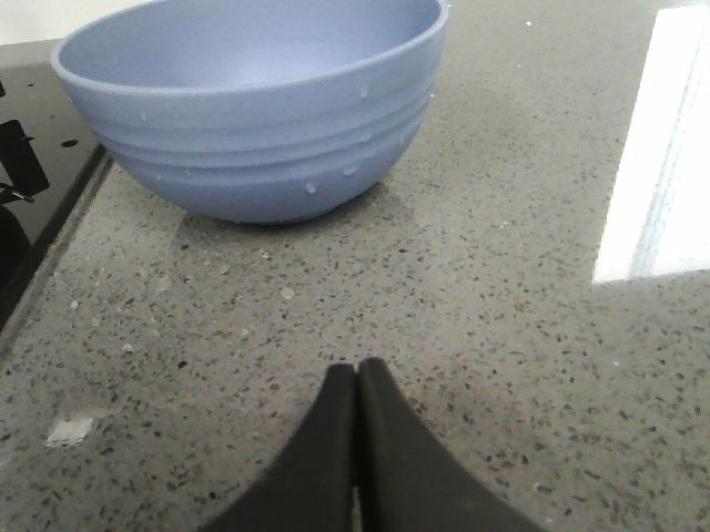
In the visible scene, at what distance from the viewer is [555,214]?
224 mm

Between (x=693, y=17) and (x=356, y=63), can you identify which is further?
(x=693, y=17)

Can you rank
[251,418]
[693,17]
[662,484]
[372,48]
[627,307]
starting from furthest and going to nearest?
[693,17], [372,48], [627,307], [251,418], [662,484]

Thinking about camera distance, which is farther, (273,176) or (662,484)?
(273,176)

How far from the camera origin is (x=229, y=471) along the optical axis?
0.142 m

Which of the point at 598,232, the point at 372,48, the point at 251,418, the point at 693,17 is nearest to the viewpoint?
the point at 251,418

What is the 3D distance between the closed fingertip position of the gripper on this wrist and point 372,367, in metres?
0.013

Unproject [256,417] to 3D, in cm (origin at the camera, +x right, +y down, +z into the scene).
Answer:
(-2.9, 4.6, 15.5)

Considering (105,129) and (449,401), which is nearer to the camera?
(449,401)

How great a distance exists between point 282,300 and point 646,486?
0.121 metres

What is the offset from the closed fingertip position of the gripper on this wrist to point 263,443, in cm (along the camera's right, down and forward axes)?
(-2.7, 2.0, 3.0)

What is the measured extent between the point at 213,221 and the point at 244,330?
0.073 meters

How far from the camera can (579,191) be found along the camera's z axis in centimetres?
23.7

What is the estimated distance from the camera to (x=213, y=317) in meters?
0.189

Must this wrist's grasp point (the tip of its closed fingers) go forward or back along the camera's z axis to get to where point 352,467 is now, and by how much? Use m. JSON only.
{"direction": "back", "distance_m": 0.036}

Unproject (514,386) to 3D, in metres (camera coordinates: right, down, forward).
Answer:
(0.045, 0.038, 0.157)

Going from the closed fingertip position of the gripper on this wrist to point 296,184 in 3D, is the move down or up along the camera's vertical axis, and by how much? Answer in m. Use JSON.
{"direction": "up", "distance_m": 0.056}

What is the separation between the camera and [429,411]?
5.99 inches

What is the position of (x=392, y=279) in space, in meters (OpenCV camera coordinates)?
(0.012, 0.009, 0.198)

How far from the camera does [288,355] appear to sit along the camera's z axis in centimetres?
17.2

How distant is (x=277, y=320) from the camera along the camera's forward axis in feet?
0.607

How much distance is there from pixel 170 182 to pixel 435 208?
0.354ft

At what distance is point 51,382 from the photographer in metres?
0.170

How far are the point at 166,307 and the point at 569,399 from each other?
0.445ft

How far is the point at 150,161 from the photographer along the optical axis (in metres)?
0.182

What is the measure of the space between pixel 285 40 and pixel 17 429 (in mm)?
221

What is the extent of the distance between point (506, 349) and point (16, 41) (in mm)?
546
